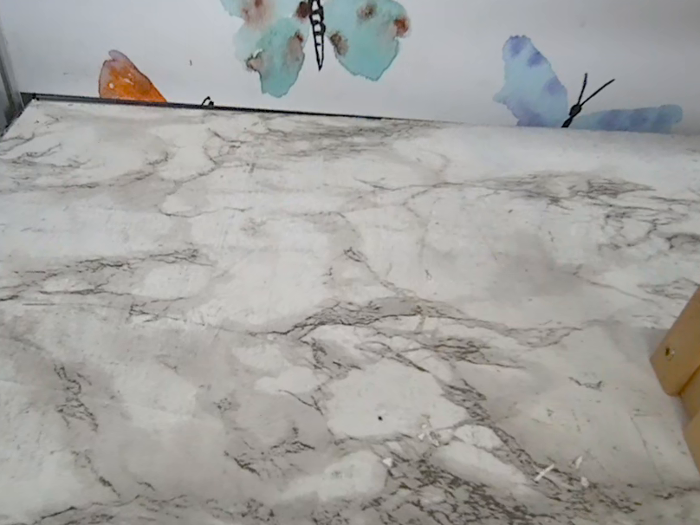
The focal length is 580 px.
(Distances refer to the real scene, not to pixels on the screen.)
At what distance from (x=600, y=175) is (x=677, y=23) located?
116mm

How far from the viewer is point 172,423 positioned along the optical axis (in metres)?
0.232

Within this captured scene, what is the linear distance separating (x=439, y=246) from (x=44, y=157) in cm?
26.1

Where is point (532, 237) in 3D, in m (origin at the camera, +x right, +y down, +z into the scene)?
(0.098, -0.011, 0.354)

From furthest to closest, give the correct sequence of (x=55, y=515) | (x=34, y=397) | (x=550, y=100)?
(x=550, y=100), (x=34, y=397), (x=55, y=515)

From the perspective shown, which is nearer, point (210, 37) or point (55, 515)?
point (55, 515)

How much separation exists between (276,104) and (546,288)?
0.828 ft

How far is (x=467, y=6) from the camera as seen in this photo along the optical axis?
43.7cm

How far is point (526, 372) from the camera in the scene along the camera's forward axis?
0.907ft

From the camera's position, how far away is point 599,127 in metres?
0.482

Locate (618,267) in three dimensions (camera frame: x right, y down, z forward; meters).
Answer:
(0.138, 0.004, 0.342)

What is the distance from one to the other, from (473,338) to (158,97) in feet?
1.052

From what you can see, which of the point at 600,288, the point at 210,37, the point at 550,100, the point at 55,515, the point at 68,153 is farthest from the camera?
the point at 550,100

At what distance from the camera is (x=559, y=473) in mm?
240

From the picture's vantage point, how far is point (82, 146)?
38.2cm

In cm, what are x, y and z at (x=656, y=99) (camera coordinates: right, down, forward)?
(21.2, -10.7, 47.3)

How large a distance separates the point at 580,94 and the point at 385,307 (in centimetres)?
26.2

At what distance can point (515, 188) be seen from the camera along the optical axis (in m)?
0.392

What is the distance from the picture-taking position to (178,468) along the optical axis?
0.217 m

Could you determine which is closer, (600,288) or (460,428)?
(460,428)

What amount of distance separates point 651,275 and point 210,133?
0.279 meters

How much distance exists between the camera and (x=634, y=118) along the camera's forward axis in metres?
0.479

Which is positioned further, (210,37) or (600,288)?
(210,37)
